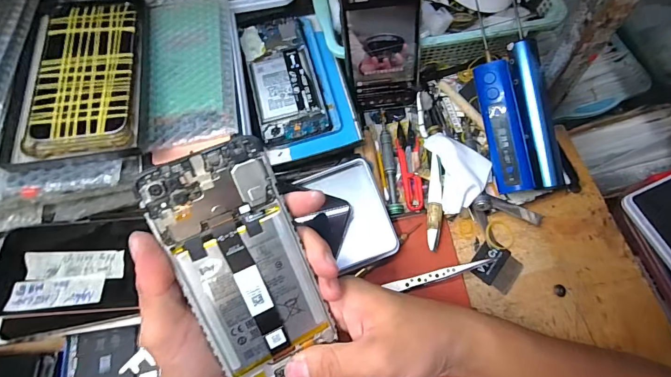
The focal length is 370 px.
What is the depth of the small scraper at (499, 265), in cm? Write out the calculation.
Edge pixels: (474, 254), (517, 279)
Actual size across the view ≈ 4.7 cm
Apparent size = √((517 − 474)² + (279 − 254)²) = 50 px
Depth = focal length × actual size ÷ apparent size = 370 × 4.7 ÷ 50 = 34.8 cm
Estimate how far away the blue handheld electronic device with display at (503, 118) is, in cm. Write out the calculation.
Edge pixels: (488, 61), (517, 192)
Actual size across the view ≈ 13.2 cm
Apparent size = √((517 − 488)² + (192 − 61)²) = 134 px
Depth = focal length × actual size ÷ apparent size = 370 × 13.2 ÷ 134 = 36.4 cm
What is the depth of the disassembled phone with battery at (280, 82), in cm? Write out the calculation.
Edge pixels: (270, 22), (298, 140)
Actual size across the view ≈ 13.2 cm
Apparent size = √((298 − 270)² + (140 − 22)²) = 121 px
Depth = focal length × actual size ÷ apparent size = 370 × 13.2 ÷ 121 = 40.4 cm
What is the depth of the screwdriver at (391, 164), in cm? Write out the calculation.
Edge pixels: (381, 115), (397, 215)
Actual size across the view ≈ 10.9 cm
Apparent size = √((397 − 381)² + (215 − 115)²) = 101 px
Depth = focal length × actual size ÷ apparent size = 370 × 10.9 ÷ 101 = 39.9 cm
